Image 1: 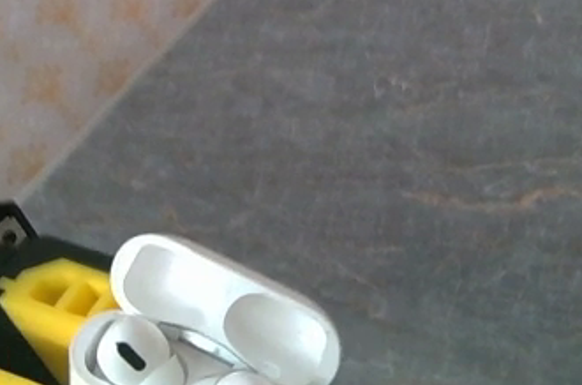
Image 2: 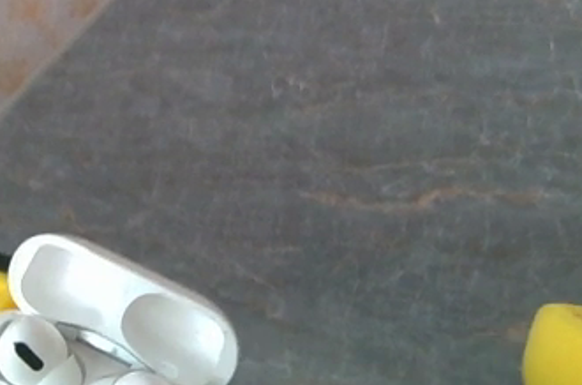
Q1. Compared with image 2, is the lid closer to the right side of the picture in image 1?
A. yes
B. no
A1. A. yes

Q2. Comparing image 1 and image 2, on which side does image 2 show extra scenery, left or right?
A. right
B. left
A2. A. right

